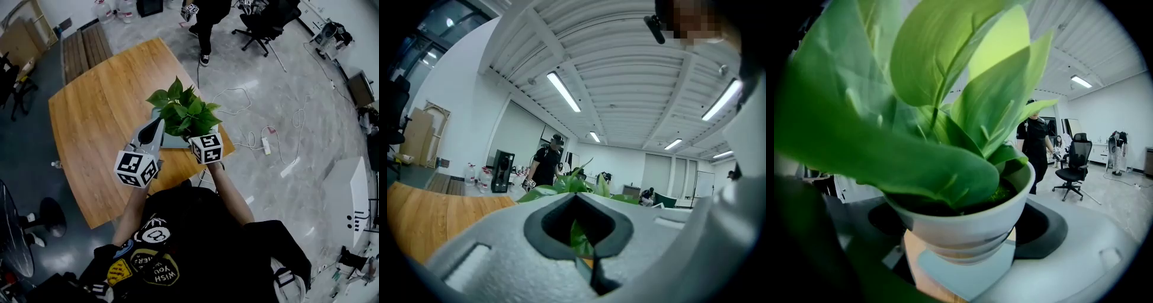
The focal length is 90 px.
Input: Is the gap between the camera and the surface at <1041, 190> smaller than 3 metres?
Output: Yes.
